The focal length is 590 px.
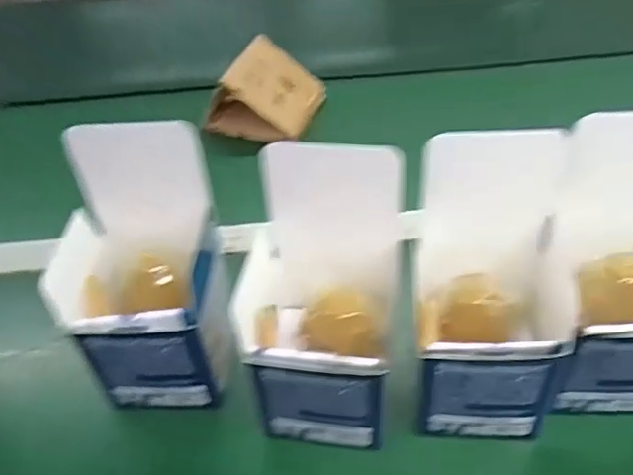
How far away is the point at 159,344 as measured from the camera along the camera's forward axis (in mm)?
375

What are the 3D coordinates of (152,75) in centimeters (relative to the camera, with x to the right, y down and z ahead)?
(-36.8, -36.4, 132.9)

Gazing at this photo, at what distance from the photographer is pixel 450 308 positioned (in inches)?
14.48

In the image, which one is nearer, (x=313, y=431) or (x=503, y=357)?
(x=503, y=357)

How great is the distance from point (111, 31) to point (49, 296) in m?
1.030

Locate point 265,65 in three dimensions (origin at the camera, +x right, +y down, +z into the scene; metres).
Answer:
(-0.057, -0.193, 0.662)

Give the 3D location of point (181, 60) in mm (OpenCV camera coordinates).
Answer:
(-312, -409, 1367)

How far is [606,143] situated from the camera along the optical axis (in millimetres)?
339

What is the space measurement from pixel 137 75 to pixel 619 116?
1160mm

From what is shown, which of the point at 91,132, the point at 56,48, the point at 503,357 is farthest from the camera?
the point at 56,48

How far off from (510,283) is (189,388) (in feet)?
0.746

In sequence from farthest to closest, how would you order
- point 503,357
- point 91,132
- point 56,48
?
point 56,48 → point 91,132 → point 503,357

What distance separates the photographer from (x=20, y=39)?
1084 mm

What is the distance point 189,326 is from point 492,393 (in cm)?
18.9

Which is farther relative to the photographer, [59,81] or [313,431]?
[59,81]

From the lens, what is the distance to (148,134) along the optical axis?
14.21 inches

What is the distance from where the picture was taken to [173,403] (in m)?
0.413

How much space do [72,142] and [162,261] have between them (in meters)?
0.096

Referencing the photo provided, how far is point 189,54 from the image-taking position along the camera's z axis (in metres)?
1.378

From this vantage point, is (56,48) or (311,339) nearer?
(311,339)

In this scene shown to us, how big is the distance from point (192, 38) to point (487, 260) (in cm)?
117.0

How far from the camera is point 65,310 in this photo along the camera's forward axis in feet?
1.218

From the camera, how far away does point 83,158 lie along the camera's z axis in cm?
36.8
